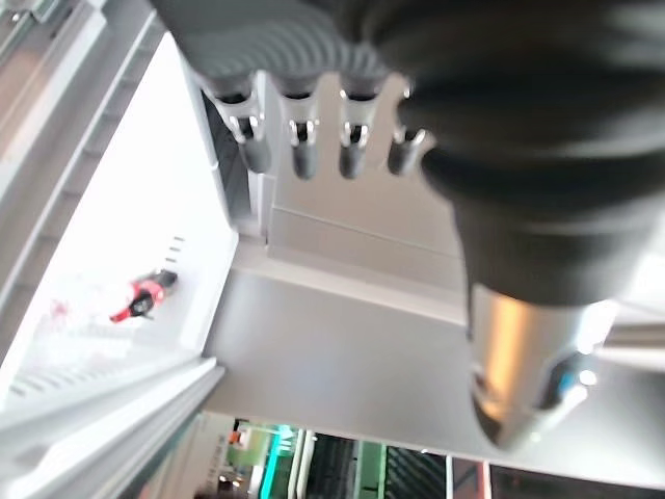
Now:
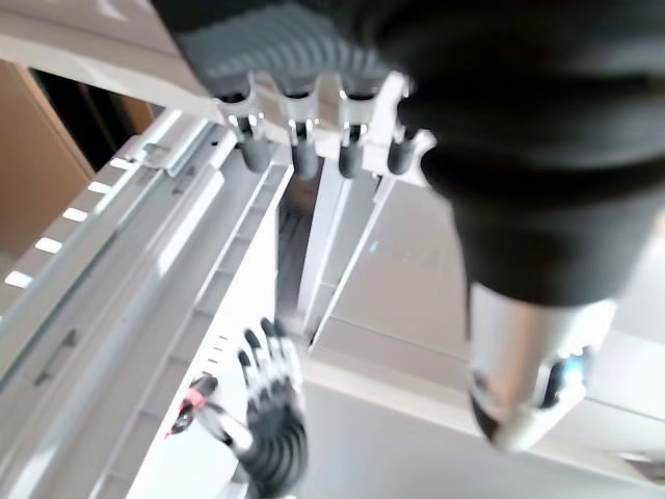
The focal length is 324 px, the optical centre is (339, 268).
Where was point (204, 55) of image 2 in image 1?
on the gripper
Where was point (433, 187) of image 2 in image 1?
on the gripper
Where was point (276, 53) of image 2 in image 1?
on the gripper
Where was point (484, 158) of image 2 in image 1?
on the gripper
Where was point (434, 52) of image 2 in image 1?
on the gripper
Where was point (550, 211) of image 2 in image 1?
on the gripper
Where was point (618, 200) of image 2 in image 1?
on the gripper
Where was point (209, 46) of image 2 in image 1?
on the gripper
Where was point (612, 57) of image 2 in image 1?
on the gripper
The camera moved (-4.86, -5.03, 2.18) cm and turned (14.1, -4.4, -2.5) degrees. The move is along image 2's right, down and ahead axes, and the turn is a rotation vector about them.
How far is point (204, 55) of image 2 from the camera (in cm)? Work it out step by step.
In image 1: it moves with the camera, so can't triangulate
Estimated depth ≈ 7.6 cm
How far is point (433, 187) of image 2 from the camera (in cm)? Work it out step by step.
In image 1: it moves with the camera, so can't triangulate
Estimated depth ≈ 6.8 cm
